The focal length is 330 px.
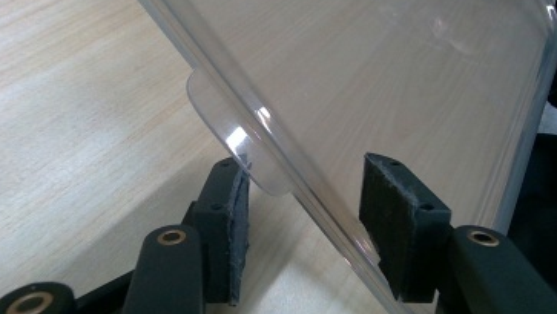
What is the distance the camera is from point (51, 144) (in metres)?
0.105

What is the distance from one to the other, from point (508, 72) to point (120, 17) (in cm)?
25.5

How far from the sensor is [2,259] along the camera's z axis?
0.090 m

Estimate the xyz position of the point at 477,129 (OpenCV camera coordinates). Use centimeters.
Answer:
(12.1, -1.7, 20.1)

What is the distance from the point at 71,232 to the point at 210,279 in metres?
0.055

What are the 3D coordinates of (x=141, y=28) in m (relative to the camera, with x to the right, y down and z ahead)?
(-0.055, -0.052, 0.134)

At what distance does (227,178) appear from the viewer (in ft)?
0.282

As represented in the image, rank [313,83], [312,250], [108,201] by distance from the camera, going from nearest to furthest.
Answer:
1. [108,201]
2. [312,250]
3. [313,83]

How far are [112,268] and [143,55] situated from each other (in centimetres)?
8.0

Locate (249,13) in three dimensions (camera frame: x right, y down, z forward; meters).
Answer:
(-0.014, -0.069, 0.160)

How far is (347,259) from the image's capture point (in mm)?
127

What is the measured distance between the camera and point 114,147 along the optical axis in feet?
0.371

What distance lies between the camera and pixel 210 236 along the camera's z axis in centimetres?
7.1

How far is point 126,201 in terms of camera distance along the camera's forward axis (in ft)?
0.356

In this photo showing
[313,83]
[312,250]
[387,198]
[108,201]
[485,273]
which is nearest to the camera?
[485,273]

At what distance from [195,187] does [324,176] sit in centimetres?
5.5

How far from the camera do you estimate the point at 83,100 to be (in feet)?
0.376

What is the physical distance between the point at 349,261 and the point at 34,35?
0.140 metres

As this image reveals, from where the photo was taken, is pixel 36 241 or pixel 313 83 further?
pixel 313 83

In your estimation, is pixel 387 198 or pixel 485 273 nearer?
pixel 485 273

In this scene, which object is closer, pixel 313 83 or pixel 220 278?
pixel 220 278

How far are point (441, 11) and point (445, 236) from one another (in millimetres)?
218

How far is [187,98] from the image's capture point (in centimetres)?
12.9
